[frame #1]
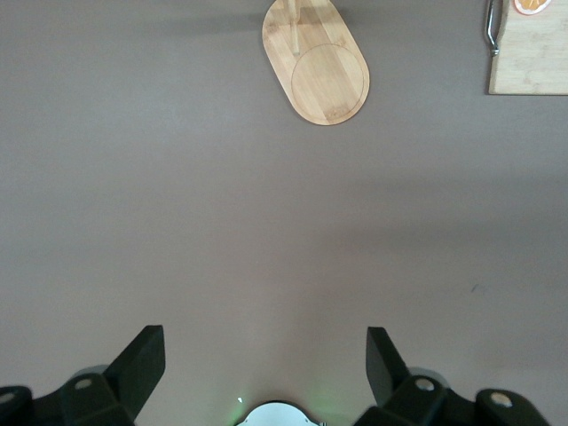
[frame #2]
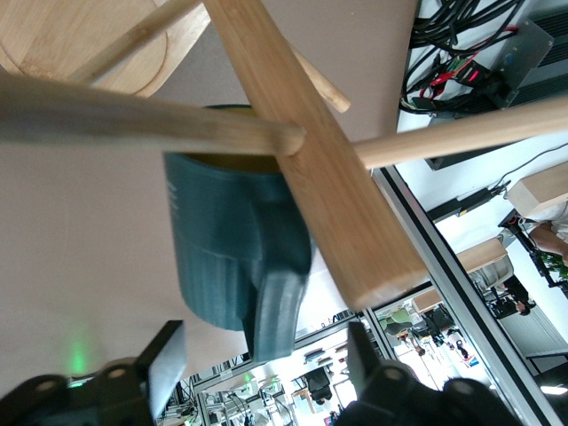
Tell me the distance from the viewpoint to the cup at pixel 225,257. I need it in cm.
I'd say 13.2cm.
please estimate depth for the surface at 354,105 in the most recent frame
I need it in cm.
It's roughly 47.9cm from the lens.
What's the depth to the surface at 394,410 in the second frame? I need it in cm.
Its depth is about 8.8cm.
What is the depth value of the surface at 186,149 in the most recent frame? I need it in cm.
Maybe 7.5cm.
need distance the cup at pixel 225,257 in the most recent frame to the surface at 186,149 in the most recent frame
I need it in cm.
Straight line: 6.4cm.
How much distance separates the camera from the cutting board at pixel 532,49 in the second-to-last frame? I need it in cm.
It's roughly 54.5cm from the lens.
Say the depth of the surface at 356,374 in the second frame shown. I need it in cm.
Estimated at 12.9cm.
